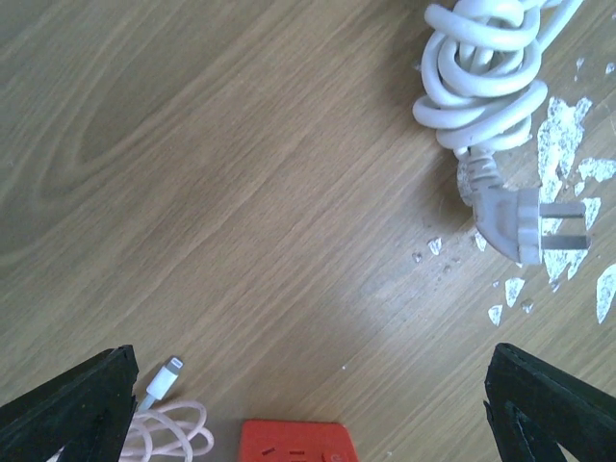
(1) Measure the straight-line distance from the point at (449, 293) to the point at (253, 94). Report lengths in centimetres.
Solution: About 14.6 centimetres.
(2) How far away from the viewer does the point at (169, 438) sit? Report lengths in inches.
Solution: About 7.9 inches.
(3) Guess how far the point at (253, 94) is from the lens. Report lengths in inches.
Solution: About 6.8 inches.
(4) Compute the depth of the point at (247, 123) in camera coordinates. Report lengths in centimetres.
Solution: About 17.5 centimetres.
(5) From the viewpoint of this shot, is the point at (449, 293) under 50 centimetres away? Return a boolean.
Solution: True
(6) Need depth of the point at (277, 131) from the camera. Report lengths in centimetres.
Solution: About 17.8 centimetres.
